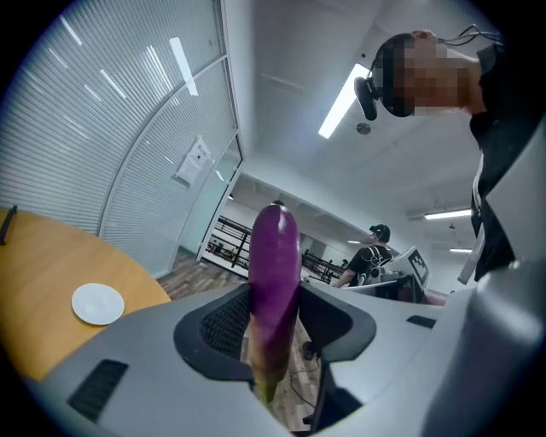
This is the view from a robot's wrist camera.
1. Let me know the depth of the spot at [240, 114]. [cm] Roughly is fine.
152
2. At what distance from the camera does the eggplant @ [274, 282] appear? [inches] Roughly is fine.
4
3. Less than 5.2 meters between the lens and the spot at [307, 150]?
Yes.
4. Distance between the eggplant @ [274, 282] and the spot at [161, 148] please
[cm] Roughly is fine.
126
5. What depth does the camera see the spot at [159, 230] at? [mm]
1109
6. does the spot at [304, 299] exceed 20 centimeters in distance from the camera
No.
